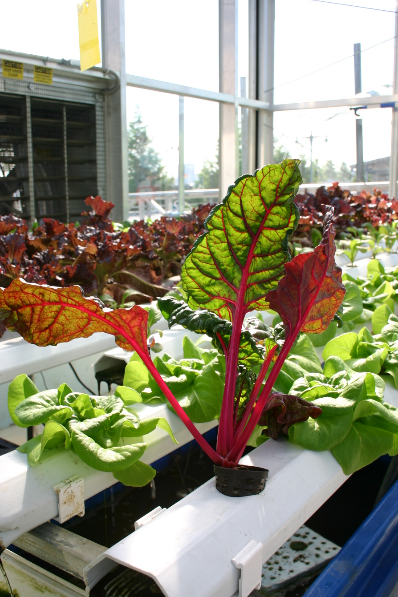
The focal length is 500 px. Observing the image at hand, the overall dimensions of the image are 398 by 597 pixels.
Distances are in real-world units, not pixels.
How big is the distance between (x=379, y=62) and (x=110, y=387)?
6.91 m

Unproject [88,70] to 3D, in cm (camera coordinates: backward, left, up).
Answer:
(-392, 87, 179)

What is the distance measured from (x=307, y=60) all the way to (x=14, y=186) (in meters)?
5.26

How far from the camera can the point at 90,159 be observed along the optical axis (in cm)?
412

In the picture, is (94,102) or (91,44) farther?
(94,102)

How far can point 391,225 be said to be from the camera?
320 centimetres

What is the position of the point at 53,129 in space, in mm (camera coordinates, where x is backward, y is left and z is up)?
(-3705, 1079, 1255)

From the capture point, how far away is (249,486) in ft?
1.95

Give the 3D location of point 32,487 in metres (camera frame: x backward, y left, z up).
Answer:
(-0.59, 0.20, -0.22)

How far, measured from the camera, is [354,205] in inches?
130

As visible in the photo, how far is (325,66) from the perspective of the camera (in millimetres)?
6931

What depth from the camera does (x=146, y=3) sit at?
512cm

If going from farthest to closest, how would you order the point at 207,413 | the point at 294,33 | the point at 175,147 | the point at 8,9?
the point at 294,33 → the point at 175,147 → the point at 8,9 → the point at 207,413

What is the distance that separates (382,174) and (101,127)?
4436 mm

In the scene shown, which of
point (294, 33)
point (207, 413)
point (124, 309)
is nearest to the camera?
point (124, 309)

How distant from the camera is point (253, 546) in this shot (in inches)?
20.4

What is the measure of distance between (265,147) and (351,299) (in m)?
6.80

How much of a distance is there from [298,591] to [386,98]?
262 inches

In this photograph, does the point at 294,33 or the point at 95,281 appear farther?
the point at 294,33

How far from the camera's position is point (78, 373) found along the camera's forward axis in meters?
2.04

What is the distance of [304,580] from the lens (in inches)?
44.0

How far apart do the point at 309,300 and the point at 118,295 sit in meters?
1.17

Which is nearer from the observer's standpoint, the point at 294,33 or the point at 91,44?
the point at 91,44
